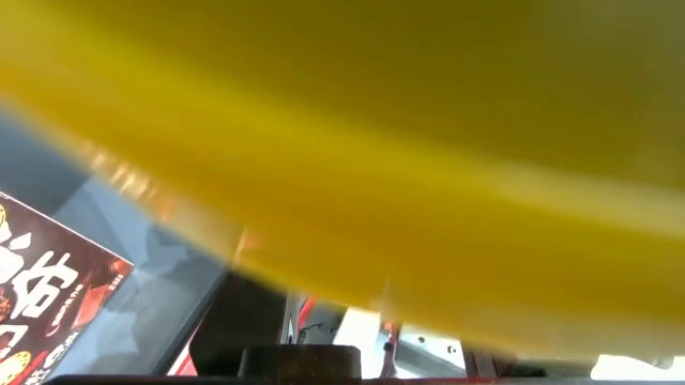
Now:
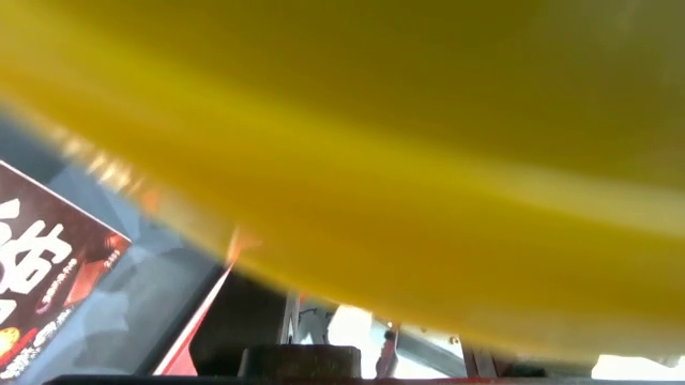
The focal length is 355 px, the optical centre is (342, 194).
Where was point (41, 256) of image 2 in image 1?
[49, 282]
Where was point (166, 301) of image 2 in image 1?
[167, 320]
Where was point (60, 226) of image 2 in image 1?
[67, 254]
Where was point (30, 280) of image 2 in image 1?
[41, 306]
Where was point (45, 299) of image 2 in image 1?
[54, 323]
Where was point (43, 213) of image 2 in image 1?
[52, 243]
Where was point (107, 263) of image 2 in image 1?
[111, 287]
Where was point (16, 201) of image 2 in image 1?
[28, 234]
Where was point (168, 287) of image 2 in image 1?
[169, 307]
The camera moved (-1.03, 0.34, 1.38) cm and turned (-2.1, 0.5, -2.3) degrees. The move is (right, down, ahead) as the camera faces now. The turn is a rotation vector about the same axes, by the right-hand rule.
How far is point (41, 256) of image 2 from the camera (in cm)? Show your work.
Match in image 1: (49, 282)
Lens distortion: small
Without the rotation = (49, 282) rotated by (2.1, -0.5, 2.3) degrees = (43, 257)
Shift in x = 43 − 41 = 2 px, too small to triangulate
Depth by eye ≈ 15.8 cm
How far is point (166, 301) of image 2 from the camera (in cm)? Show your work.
Match in image 1: (167, 320)
Lens distortion: small
Without the rotation = (167, 320) rotated by (2.1, -0.5, 2.3) degrees = (161, 299)
Shift in x = 161 − 166 = -5 px, too small to triangulate
Depth by eye ≈ 21.7 cm
